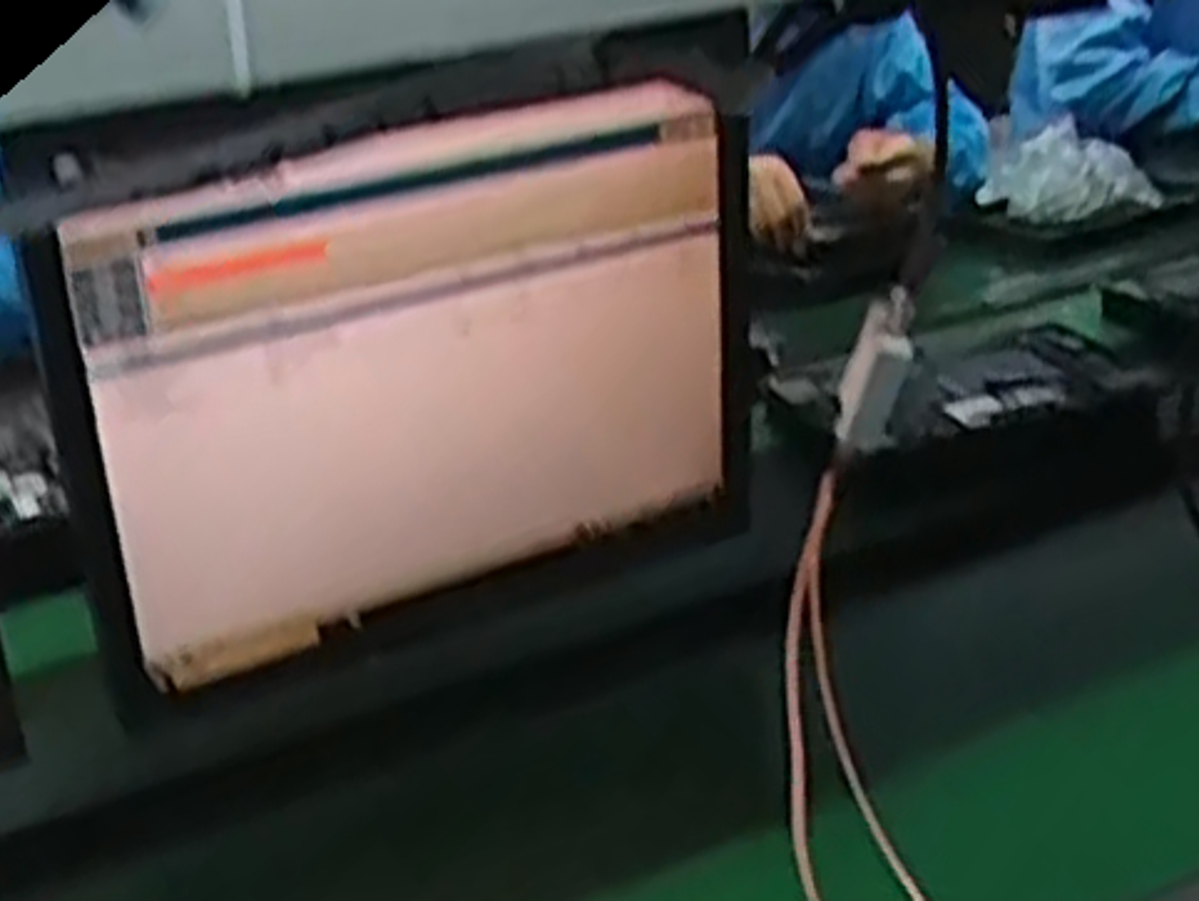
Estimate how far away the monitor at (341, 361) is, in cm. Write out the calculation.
Opposite edges: (64, 484), (743, 253)
Actual size ~ 35.8 cm
Apparent size = sqrt((743 - 64)**2 + (484 - 253)**2) = 717 px
Focal length ~ 1660 px
Depth = focal length * actual size / apparent size = 1660 * 35.8 / 717 = 82.9 cm
